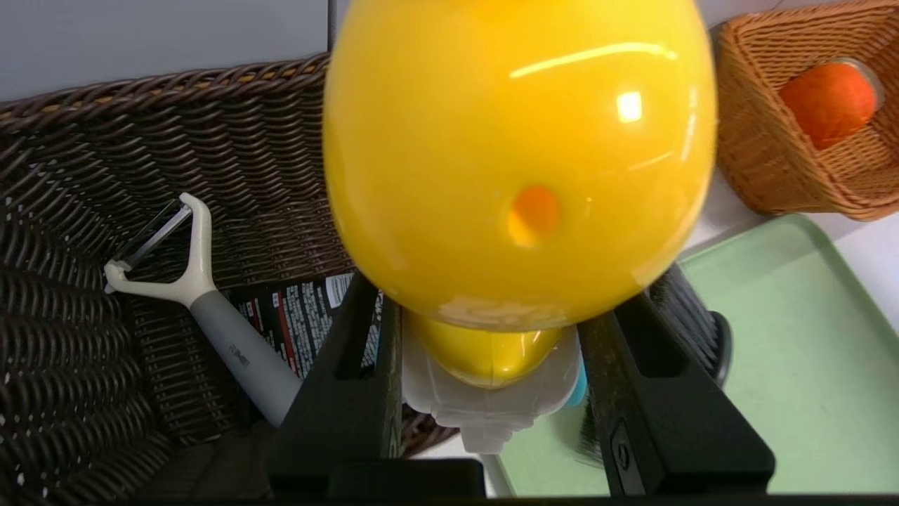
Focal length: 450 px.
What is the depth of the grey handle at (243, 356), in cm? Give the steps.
Physical span: about 2.2 cm
Endpoints: (229, 369), (264, 340)
Span in pixels = sqrt((264 - 229)^2 + (369 - 340)^2) = 45 px
Distance = focal length * physical span / span in pixels = 450 * 2.2 / 45 = 22.0 cm
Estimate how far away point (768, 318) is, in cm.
37.7
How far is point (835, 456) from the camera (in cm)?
34.1
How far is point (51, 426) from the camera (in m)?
0.18
